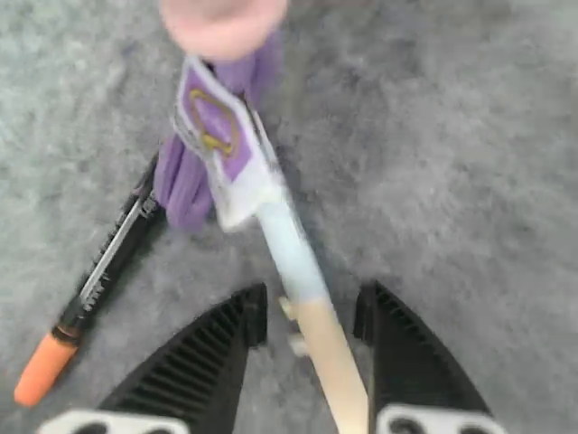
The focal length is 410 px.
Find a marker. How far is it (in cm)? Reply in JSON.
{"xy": [98, 270], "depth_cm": 13.1}
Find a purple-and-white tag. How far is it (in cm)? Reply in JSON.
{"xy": [217, 136], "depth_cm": 11.3}
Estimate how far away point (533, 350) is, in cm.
12.9
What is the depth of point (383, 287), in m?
0.124
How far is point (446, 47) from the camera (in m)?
0.130
